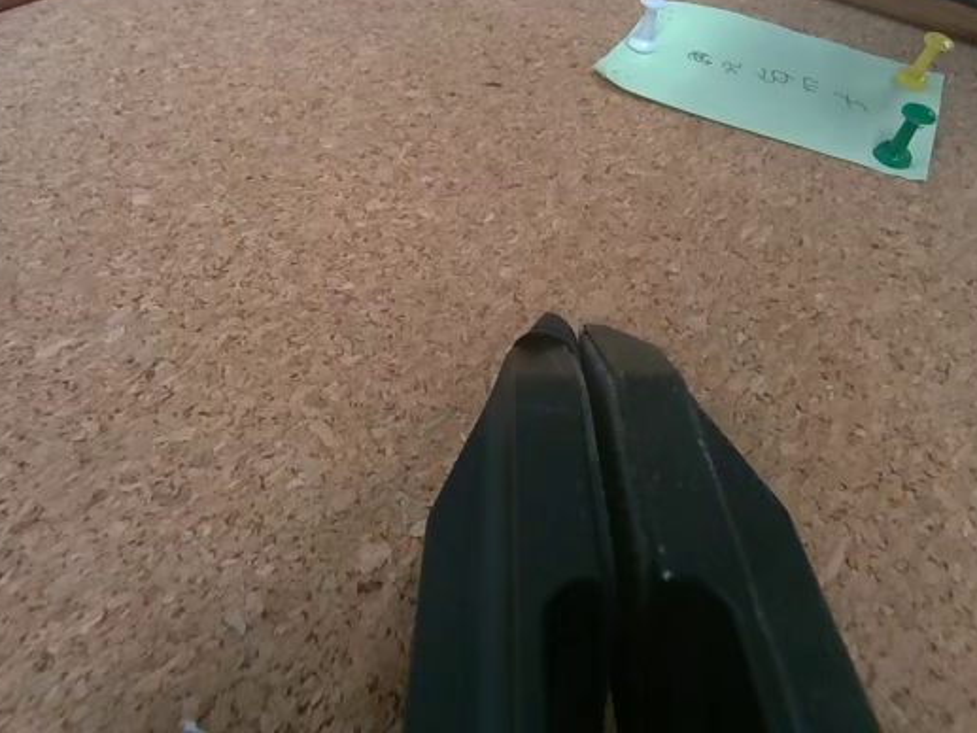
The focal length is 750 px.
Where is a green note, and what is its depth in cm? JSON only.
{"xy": [736, 70], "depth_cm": 18.0}
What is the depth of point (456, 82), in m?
0.17
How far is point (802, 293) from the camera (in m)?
0.13
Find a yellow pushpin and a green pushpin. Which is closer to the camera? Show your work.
Yellow pushpin: at (913, 76), depth: about 18.0 cm
Green pushpin: at (891, 152), depth: about 15.6 cm
Comparison: 15.6 < 18.0
Closer to the camera: green pushpin
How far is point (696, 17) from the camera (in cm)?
19.9
